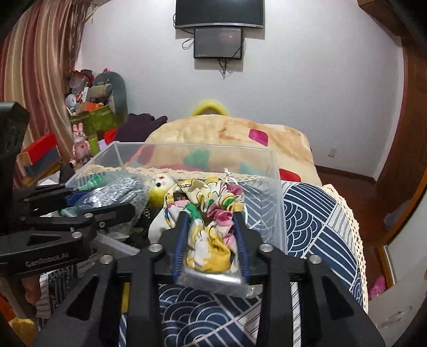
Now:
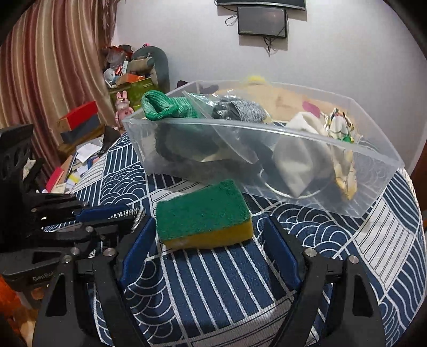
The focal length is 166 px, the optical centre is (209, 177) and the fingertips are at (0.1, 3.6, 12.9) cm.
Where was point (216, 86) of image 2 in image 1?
[135, 146]
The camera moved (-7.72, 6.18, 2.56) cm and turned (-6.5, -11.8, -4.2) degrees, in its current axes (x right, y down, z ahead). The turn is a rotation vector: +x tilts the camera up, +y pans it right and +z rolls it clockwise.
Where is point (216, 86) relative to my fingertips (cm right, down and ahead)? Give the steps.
Same point in image 1: (135, 146)
Lens distortion: too large to triangulate
Estimated depth ≈ 24.2 cm
Right of the camera ≈ 1.2 cm
Down from the camera ≈ -15.0 cm
From the fingertips = (right, down, depth) - fingertips = (1.2, -15.0, 24.2) - (0.1, 3.6, 12.9) = (1.1, -18.6, 11.3) cm
If I closed now, would that point be between the fingertips? no
